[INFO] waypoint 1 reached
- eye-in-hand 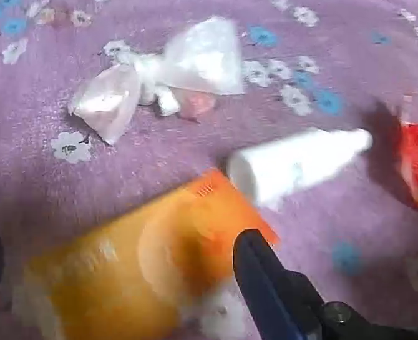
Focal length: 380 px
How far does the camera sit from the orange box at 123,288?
5.4 inches
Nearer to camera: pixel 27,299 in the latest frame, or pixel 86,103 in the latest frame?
Pixel 27,299 in the latest frame
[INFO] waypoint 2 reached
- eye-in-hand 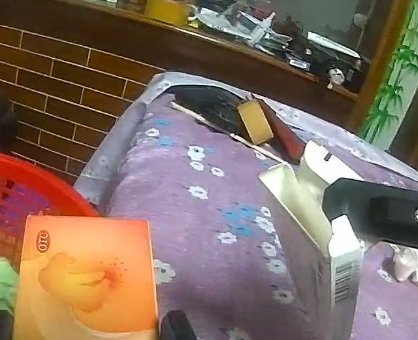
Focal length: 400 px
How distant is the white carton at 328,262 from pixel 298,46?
38.6 inches
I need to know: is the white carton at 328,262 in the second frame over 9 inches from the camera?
No
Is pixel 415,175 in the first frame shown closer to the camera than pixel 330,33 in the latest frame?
Yes
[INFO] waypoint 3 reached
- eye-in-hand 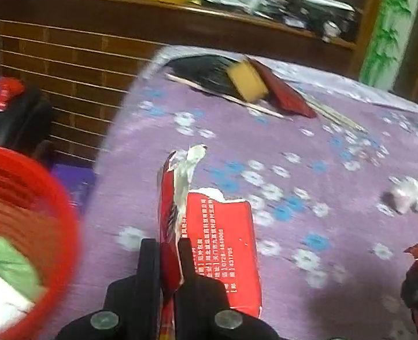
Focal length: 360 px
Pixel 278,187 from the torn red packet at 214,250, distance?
9.6 inches
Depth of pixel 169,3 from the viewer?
33.2 inches
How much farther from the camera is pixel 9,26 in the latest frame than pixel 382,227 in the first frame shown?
27.4 inches
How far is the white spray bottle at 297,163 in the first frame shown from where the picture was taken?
7.7 inches
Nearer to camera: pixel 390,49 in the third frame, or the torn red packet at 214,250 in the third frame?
The torn red packet at 214,250 in the third frame
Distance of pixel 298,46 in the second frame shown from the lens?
40.3 inches
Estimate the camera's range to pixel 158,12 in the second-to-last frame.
35.8 inches
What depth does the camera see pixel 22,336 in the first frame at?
5.4 inches
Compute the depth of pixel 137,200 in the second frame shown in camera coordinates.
14.6 inches
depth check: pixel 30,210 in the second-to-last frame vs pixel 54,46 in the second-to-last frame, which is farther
Pixel 54,46 in the second-to-last frame
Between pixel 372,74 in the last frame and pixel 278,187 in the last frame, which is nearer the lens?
Pixel 278,187 in the last frame
